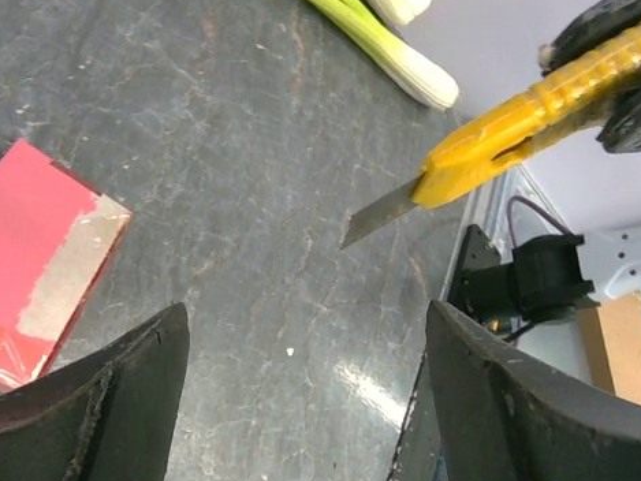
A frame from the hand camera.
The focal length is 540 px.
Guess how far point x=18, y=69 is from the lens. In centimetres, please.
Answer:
Somewhere near 34.8 centimetres.
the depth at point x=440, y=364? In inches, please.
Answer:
I'd say 5.1 inches.
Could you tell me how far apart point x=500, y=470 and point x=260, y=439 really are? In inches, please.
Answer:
I'd say 13.3 inches.
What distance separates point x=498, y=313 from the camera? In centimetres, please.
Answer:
It's about 59.6 centimetres away.
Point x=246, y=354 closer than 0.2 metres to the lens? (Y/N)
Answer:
N
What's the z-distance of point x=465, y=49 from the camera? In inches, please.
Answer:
Its depth is about 29.0 inches.
